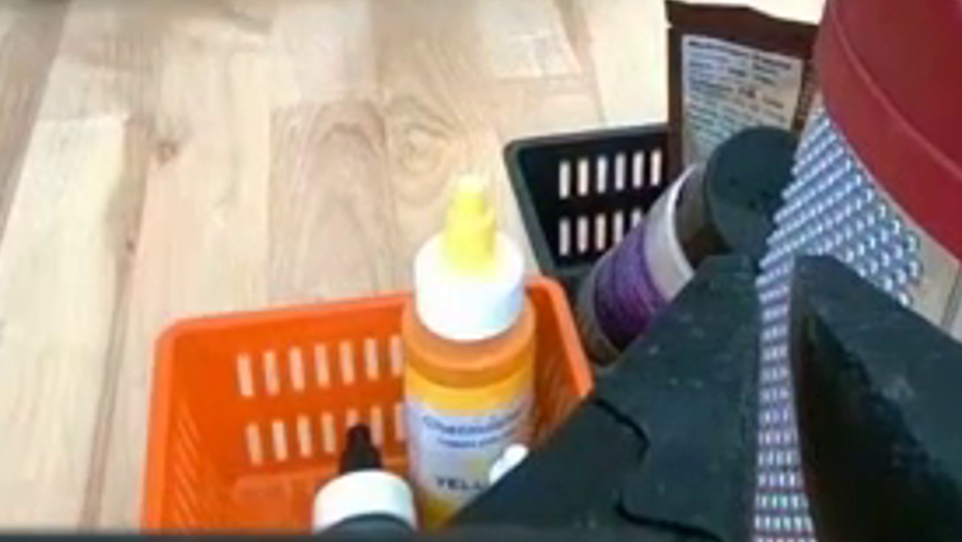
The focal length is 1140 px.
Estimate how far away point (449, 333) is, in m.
0.281
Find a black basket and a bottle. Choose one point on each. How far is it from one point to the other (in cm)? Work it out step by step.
Black basket: pixel (585, 173), depth: about 40.6 cm
Bottle: pixel (467, 326), depth: about 28.0 cm
Difference across the image: about 3.8 cm
Depth difference = 40.6 - 28.0 = 12.6 cm
Distance = sqrt(difference across the image^2 + depth difference^2) = sqrt(3.8^2 + 12.6^2) = 13.2 cm
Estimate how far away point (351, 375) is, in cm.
33.0
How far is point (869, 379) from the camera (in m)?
0.078
